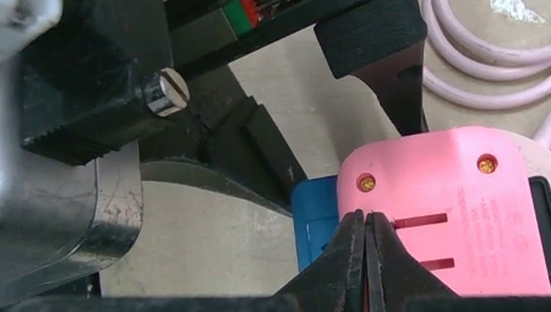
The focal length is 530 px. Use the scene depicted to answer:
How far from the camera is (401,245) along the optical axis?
108mm

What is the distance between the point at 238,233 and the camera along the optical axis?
28.4cm

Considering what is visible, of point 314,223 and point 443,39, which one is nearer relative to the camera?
point 314,223

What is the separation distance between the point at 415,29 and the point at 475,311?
9.9cm

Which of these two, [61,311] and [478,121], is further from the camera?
[478,121]

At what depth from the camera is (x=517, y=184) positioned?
0.14 metres

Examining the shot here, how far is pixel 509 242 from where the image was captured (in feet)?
0.46

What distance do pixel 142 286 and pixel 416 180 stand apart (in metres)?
0.19

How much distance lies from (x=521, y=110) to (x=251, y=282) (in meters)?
0.16

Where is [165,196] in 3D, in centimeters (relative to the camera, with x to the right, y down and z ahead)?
(-5.7, 2.1, 30.1)

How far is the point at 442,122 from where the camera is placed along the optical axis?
0.838ft

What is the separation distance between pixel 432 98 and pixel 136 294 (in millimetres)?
185

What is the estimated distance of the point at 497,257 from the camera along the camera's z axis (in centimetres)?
14.2

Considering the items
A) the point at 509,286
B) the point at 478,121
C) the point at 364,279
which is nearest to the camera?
the point at 364,279

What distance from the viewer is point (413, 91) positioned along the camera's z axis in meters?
0.16

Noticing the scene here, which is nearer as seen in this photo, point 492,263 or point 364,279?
point 364,279

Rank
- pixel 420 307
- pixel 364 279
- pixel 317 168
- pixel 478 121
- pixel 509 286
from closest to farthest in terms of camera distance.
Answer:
pixel 420 307 → pixel 364 279 → pixel 509 286 → pixel 478 121 → pixel 317 168

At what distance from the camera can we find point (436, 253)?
14.8 centimetres

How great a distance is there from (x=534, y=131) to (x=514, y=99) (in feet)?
0.06

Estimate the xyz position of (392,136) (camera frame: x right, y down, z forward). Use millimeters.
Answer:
(59, -10, 264)

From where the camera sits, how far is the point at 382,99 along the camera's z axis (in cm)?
16.1

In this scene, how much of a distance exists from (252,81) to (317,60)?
3.8 cm

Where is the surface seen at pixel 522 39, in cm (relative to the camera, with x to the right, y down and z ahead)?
(12.4, -5.9, 24.9)
